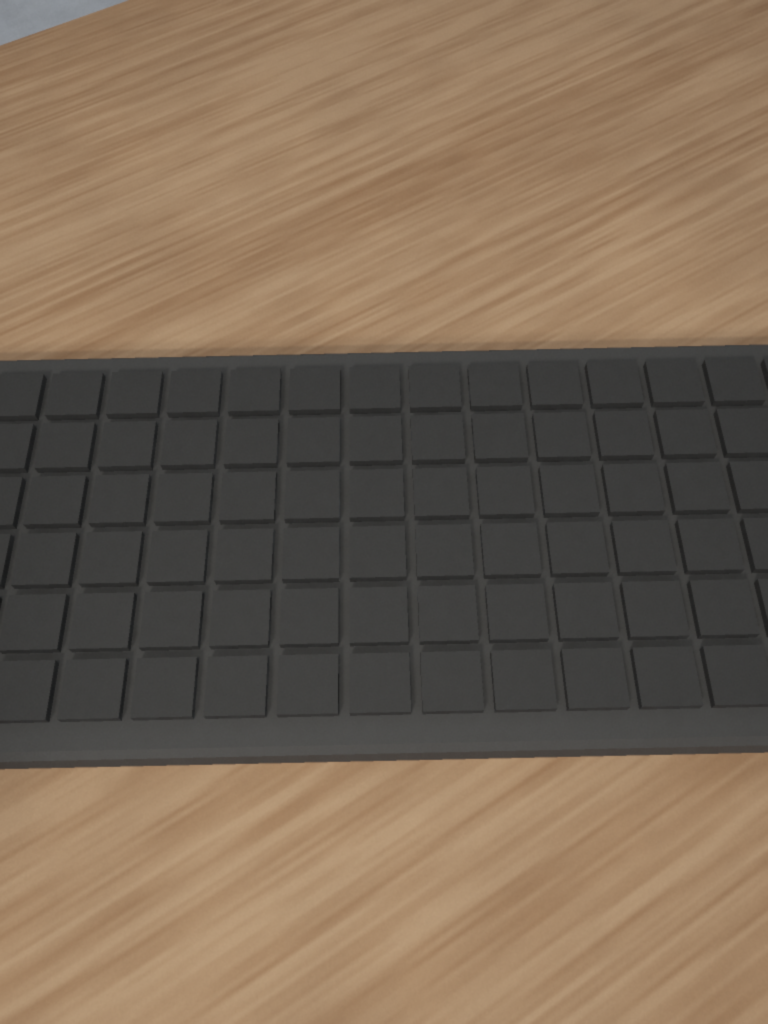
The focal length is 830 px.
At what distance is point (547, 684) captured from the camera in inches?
8.65

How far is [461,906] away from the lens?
0.21 meters

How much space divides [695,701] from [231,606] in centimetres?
12.6

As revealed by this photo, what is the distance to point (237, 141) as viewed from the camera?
0.34 metres

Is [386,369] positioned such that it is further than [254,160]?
No

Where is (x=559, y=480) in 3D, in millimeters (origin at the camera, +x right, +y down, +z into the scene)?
(52, -9, 248)

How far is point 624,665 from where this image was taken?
22.5 centimetres

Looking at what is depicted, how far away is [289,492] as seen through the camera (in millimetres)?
247

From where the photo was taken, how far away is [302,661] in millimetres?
223

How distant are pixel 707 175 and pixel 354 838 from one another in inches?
11.03

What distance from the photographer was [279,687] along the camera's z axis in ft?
0.72

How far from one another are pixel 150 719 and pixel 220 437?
0.09 metres

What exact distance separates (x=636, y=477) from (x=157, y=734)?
6.05 inches

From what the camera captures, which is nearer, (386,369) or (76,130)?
(386,369)

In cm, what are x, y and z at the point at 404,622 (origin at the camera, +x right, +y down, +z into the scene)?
(0.6, 3.0, 22.8)

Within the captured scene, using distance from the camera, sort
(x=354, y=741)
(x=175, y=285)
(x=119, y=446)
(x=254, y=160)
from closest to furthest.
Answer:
(x=354, y=741), (x=119, y=446), (x=175, y=285), (x=254, y=160)

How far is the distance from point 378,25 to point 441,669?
0.994 feet

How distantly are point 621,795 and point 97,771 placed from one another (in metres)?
0.14

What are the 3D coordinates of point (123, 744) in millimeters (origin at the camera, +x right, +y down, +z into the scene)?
(-68, 60, 217)

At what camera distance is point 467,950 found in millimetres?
207

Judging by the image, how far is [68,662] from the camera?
224mm

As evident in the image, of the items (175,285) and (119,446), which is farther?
(175,285)

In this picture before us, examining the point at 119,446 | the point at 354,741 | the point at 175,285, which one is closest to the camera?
the point at 354,741
